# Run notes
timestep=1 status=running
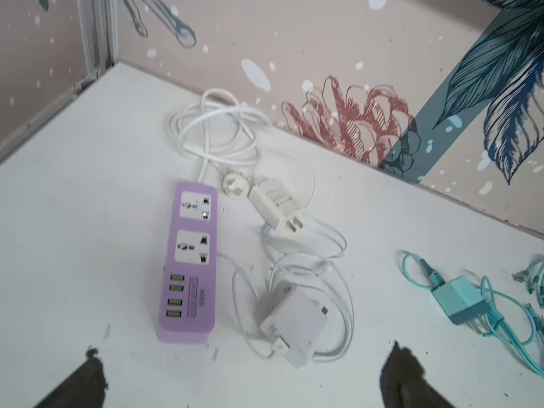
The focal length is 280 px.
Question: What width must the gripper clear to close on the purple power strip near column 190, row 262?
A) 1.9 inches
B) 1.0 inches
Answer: A

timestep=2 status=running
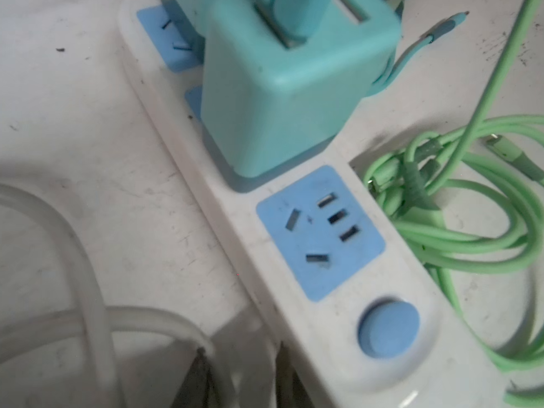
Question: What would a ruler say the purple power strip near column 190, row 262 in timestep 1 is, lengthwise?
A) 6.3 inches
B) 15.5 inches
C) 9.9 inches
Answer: A

